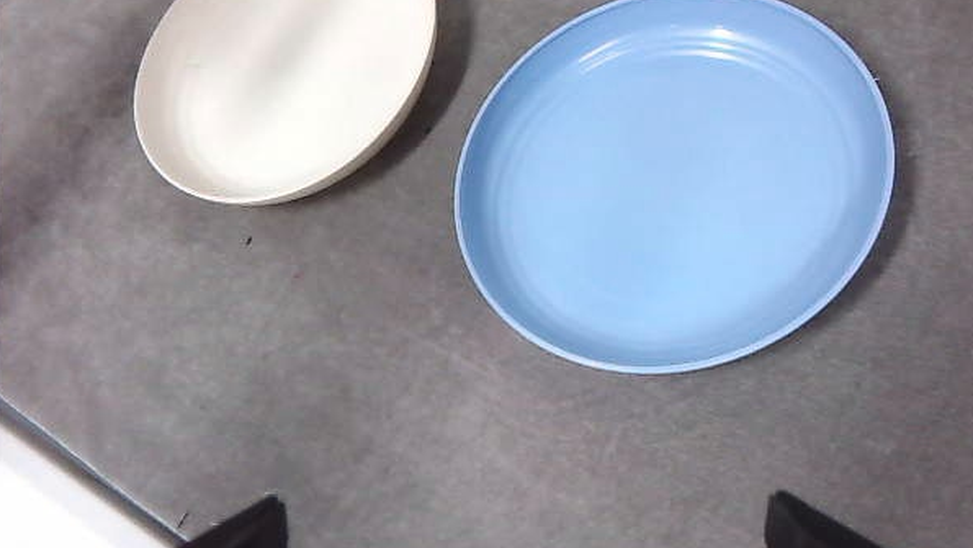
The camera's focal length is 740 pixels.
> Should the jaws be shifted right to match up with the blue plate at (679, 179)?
Yes
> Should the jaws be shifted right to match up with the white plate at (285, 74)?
No
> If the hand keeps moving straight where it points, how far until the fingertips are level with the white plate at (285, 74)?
14.9 inches
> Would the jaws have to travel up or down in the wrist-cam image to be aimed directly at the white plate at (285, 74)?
Up
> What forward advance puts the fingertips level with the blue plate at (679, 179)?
10.2 inches
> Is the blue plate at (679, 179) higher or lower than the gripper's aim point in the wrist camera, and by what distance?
0.6 inches up
